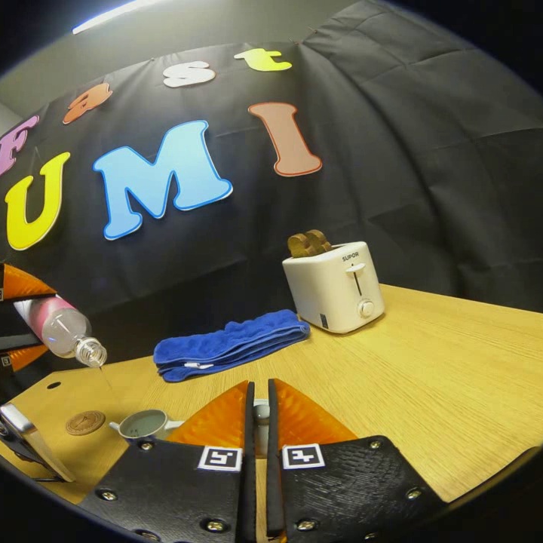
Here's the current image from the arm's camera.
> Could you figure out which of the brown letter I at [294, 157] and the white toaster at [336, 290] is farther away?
the brown letter I
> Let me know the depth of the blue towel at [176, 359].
17.4 inches
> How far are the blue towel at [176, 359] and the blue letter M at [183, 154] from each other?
24.5 inches
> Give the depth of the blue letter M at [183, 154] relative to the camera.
23.5 inches
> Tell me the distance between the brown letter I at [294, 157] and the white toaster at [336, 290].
20.5 inches
